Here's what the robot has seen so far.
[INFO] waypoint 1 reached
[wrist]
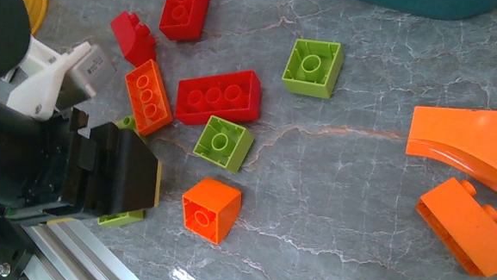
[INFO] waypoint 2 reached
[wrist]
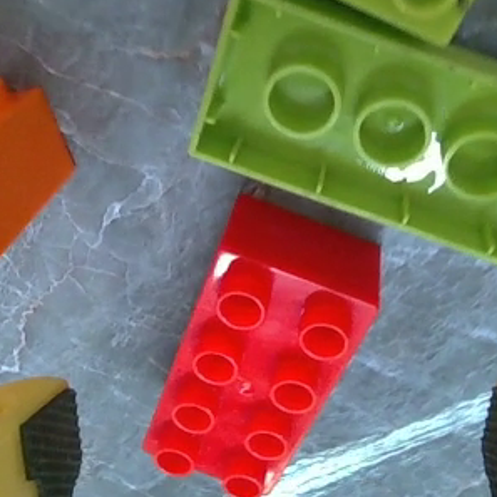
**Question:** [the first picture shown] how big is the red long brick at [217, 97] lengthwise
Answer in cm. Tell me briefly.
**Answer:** The estimated length of the red long brick at [217, 97] is 6.7 cm.

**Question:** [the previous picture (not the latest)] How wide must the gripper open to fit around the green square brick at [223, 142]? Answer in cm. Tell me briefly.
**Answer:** The green square brick at [223, 142] has a width of 3.7 cm.

